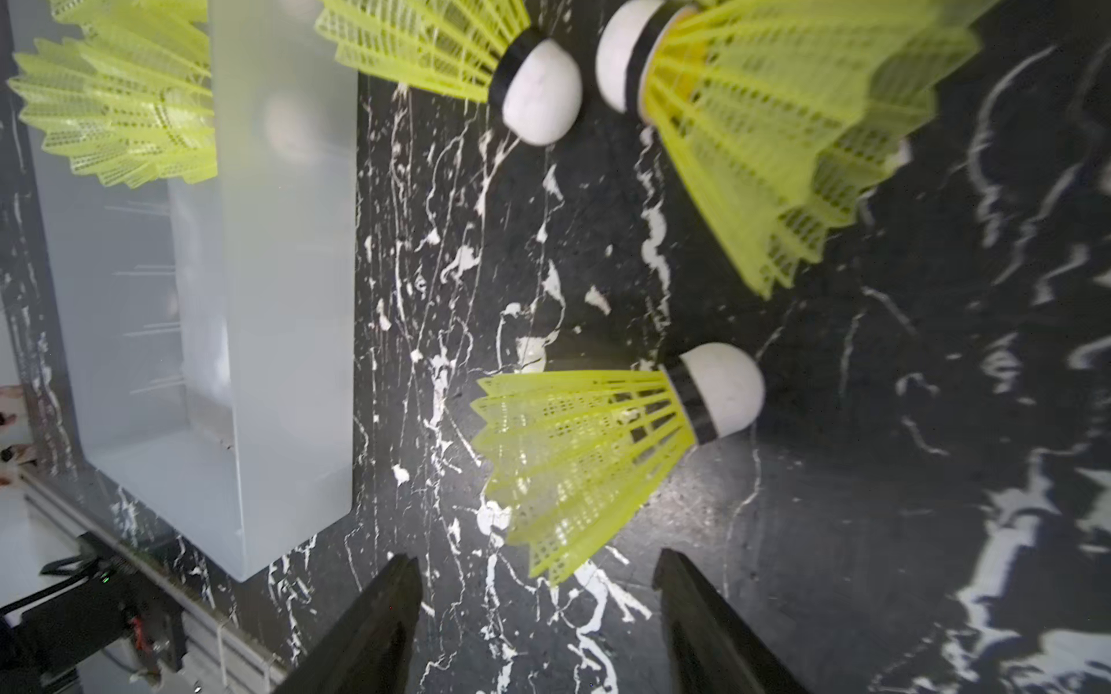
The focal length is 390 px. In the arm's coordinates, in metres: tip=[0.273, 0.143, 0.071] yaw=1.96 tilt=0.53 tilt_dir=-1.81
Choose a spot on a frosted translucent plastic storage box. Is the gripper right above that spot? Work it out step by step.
Frosted translucent plastic storage box: at (206, 278)
Where the gripper would land: (610, 467)
Error right in the image ~ -0.268 m
Error up in the image ~ 0.067 m
Image right, in the arm's axes = (cos(yaw), sin(yaw)) = (cos(1.96), sin(1.96)) = (-0.379, 0.925)
Image up, in the arm's axes = (-sin(yaw), cos(yaw)) = (-0.925, -0.379)
Move = error right * image right + error up * image up = -0.268 * (-0.379, 0.925) + 0.067 * (-0.925, -0.379) = (0.040, -0.273) m
Target = tip + move = (0.273, 0.143) + (0.040, -0.273) = (0.313, -0.130) m
Distance to move = sqrt(0.040**2 + (-0.273)**2) = 0.276 m
Lined up (within 0.02 m)? 0.276 >= 0.02, so no
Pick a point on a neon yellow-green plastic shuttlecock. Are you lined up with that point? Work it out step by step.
Neon yellow-green plastic shuttlecock: at (129, 66)
Where the gripper would land: (610, 467)
Error right in the image ~ -0.175 m
Error up in the image ~ 0.140 m
Image right, in the arm's axes = (cos(yaw), sin(yaw)) = (cos(1.96), sin(1.96)) = (-0.379, 0.925)
Image up, in the arm's axes = (-sin(yaw), cos(yaw)) = (-0.925, -0.379)
Move = error right * image right + error up * image up = -0.175 * (-0.379, 0.925) + 0.140 * (-0.925, -0.379) = (-0.063, -0.215) m
Target = tip + move = (0.273, 0.143) + (-0.063, -0.215) = (0.210, -0.072) m
Distance to move = sqrt((-0.063)**2 + (-0.215)**2) = 0.224 m
Lined up (within 0.02 m)? 0.224 >= 0.02, so no
